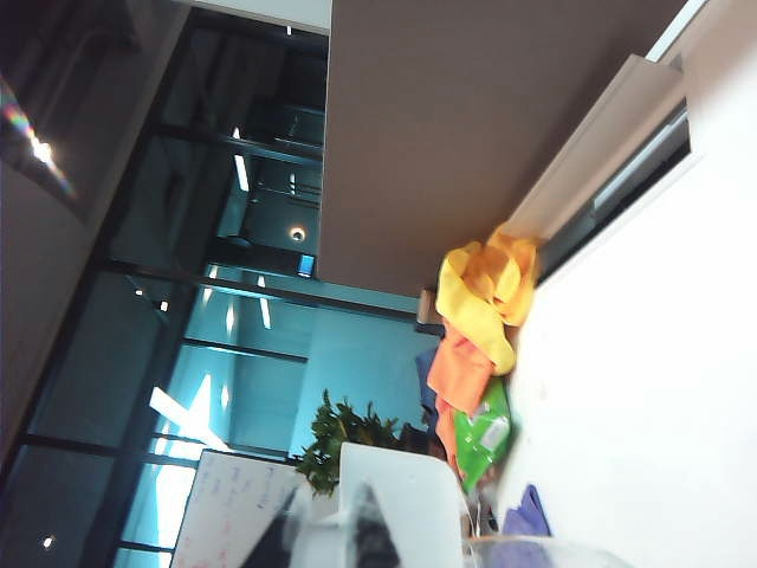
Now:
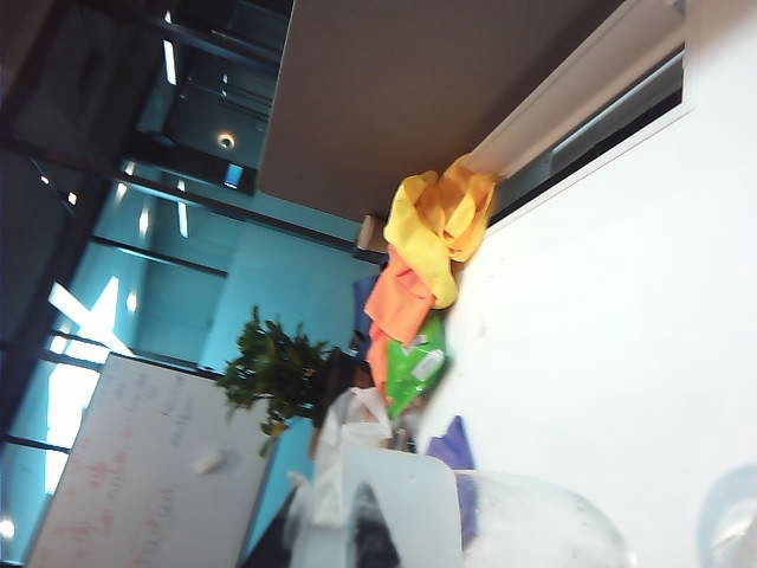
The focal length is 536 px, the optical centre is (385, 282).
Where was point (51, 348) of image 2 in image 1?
[154, 451]
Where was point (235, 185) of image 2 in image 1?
[309, 274]
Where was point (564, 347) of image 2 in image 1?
[620, 403]
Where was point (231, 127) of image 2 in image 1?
[300, 221]
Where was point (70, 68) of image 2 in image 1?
[156, 191]
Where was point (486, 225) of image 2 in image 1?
[534, 287]
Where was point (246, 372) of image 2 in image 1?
[323, 457]
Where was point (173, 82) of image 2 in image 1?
[245, 189]
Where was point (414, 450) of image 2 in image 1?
[494, 525]
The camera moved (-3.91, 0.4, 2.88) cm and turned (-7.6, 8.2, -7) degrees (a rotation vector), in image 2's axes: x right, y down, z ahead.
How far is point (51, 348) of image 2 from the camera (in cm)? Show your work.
Match in image 1: (154, 451)
Lens distortion: small
Corrected for the turn = (154, 451) rotated by (7.6, -8.2, 7) degrees = (49, 350)
Parallax in x = 49 - 51 = -2 px, too small to triangulate
Depth by eye ~ 376.2 cm
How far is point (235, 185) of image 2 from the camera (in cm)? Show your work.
Match in image 1: (309, 274)
Lens distortion: small
Corrected for the turn = (309, 274) rotated by (7.6, -8.2, 7) degrees = (233, 186)
Parallax in x = 233 - 235 = -2 px, too small to triangulate
Depth by eye ~ 454.6 cm
